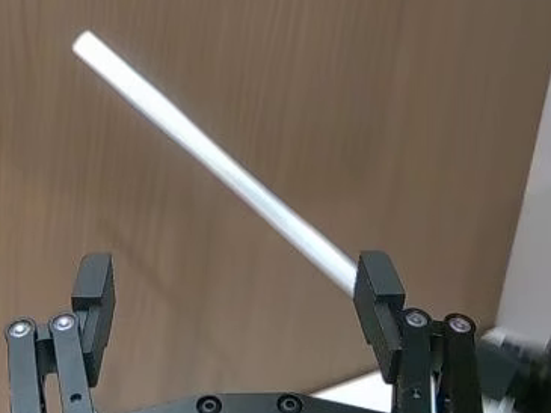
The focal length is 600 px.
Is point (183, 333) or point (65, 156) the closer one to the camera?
point (65, 156)

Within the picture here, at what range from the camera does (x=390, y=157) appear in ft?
1.840

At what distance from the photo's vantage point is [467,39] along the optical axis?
58.7cm

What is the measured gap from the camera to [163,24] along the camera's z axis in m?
0.367

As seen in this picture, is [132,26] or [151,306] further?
[151,306]

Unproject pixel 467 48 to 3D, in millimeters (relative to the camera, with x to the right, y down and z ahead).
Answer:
(187, -155, 591)

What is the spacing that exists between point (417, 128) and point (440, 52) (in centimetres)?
7.5

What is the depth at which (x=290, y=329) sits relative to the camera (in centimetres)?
54.3

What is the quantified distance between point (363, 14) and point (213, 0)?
0.149 metres

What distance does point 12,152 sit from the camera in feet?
1.077

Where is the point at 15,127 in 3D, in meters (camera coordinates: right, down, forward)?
(-0.148, -0.045, 0.325)

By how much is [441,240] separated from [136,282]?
373mm

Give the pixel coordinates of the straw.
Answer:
[216,160]

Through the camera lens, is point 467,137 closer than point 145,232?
No

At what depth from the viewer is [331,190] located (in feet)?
1.706

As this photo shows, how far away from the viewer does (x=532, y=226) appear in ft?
2.443

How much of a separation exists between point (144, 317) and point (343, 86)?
0.241 m

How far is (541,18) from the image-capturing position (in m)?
0.664
